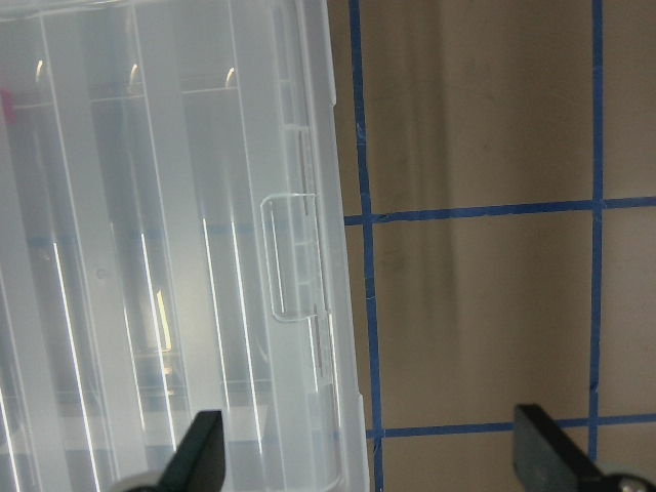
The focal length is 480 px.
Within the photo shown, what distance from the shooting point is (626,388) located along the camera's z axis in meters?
0.516

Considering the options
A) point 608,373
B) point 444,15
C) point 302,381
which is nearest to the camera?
point 302,381

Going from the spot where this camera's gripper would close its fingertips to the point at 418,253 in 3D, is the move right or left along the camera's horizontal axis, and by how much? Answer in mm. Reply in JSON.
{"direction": "right", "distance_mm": 81}

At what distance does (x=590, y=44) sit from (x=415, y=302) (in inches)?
12.14

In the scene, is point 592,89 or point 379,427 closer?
point 592,89

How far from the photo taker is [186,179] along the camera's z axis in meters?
0.405

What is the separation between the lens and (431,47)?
1.532ft

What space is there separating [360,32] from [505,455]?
0.476 m

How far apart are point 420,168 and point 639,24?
25.1 cm

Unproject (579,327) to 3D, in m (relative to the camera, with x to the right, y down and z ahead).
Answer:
(0.265, 0.087, 0.507)

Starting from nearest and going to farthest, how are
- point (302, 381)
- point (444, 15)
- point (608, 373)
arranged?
1. point (302, 381)
2. point (444, 15)
3. point (608, 373)

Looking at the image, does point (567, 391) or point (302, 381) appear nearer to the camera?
point (302, 381)

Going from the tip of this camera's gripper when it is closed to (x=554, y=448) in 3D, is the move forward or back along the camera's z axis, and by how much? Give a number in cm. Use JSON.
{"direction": "back", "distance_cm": 4.2}

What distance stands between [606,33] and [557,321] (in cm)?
29.2

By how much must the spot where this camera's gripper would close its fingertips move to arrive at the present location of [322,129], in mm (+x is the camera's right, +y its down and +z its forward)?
(-17, -136, 159)

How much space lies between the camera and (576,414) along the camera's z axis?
1.711 feet

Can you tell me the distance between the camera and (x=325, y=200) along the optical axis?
0.321 meters

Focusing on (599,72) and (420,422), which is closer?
(599,72)

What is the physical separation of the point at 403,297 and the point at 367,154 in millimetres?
154

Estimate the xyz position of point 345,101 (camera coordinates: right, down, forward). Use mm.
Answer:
(16, -144, 476)

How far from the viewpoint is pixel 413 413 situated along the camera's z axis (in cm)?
52.4

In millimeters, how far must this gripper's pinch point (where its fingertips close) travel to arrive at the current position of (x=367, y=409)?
385

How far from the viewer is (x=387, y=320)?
50.8cm

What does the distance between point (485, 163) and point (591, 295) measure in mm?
181

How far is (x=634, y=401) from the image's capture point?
51.8cm

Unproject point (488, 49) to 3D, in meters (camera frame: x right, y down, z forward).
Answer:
(0.155, -0.192, 0.466)

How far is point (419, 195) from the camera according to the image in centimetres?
48.8
